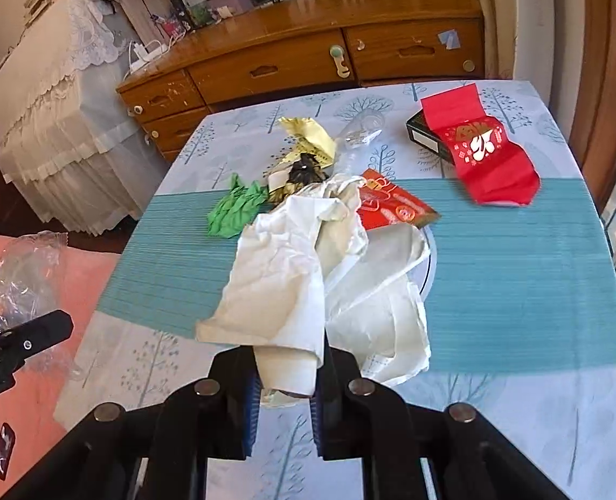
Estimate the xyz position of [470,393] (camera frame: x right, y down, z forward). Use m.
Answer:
(0.137, 0.120, 0.237)

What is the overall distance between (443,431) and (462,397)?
0.214 m

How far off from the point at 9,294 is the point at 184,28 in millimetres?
1409

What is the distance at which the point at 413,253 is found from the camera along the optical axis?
0.470ft

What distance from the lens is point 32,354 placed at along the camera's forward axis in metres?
0.127

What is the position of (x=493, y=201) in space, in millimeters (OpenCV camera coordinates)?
(204, -50, 323)

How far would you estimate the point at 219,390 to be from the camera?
7.5cm

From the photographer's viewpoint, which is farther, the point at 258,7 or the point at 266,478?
the point at 258,7

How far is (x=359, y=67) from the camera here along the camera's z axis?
29.32 inches

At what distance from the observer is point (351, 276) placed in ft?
0.434

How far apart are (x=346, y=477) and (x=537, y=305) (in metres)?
0.225

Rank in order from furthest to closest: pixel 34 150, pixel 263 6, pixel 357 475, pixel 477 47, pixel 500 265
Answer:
pixel 34 150
pixel 263 6
pixel 477 47
pixel 500 265
pixel 357 475

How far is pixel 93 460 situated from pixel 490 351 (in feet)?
0.951

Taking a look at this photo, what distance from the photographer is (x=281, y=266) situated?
104 millimetres

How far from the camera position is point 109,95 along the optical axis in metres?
1.055

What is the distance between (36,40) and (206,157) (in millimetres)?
1392

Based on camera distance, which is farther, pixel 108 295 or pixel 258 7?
pixel 258 7

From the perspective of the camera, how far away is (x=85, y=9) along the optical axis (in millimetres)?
816

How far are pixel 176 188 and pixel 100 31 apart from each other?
1.002 m

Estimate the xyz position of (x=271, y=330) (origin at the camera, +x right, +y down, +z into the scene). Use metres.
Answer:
(-0.010, 0.023, 0.092)

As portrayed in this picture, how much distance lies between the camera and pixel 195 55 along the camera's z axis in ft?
2.741

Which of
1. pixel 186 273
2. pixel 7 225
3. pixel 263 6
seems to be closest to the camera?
pixel 186 273
